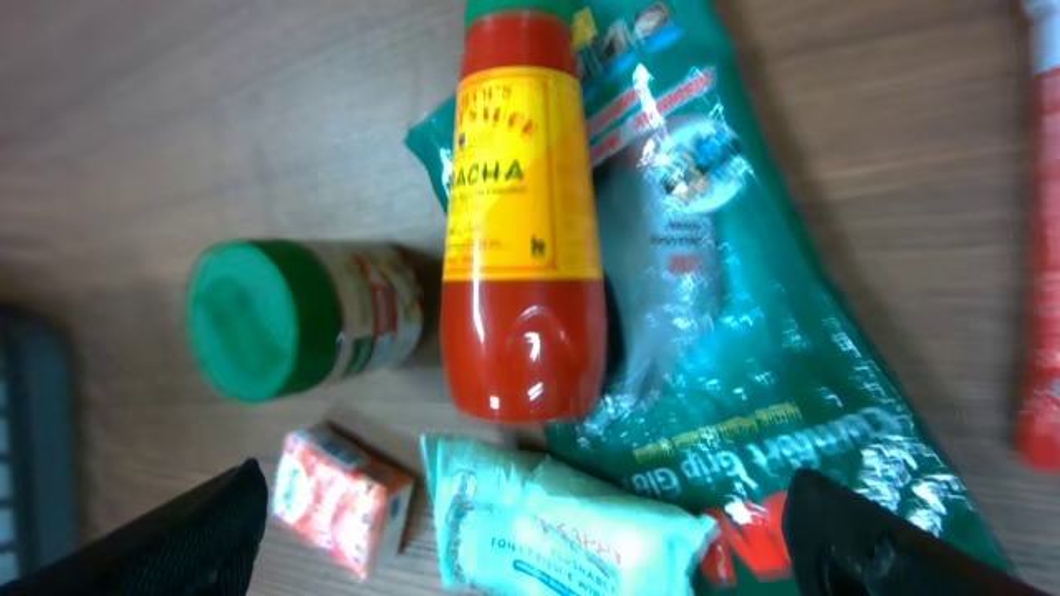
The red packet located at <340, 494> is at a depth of 27 cm.
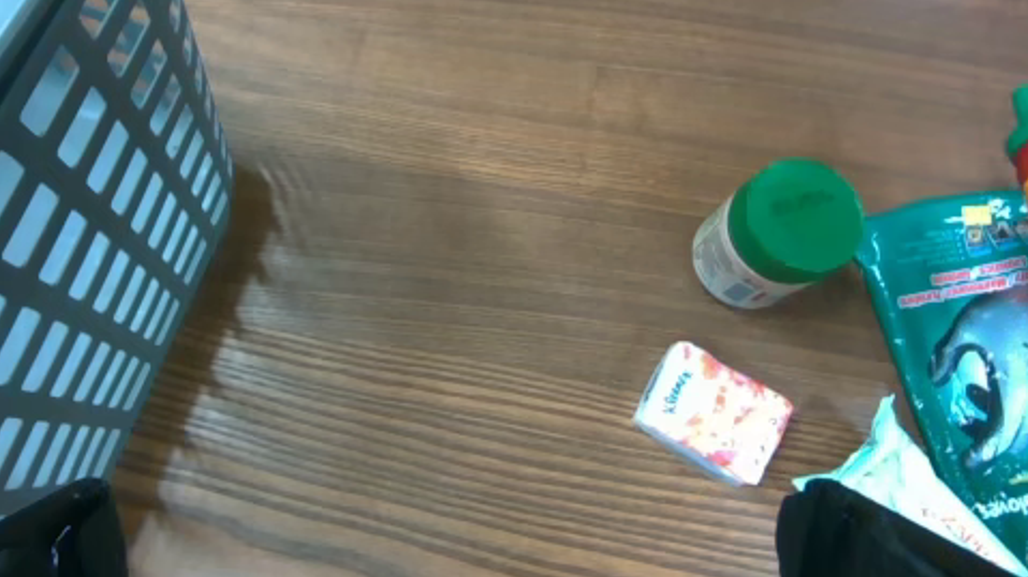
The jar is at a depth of 37 cm.
